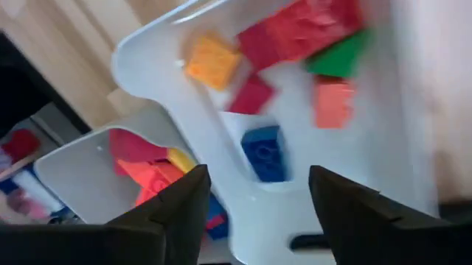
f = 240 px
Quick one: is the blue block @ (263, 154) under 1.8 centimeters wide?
no

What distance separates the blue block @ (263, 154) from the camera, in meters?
0.209

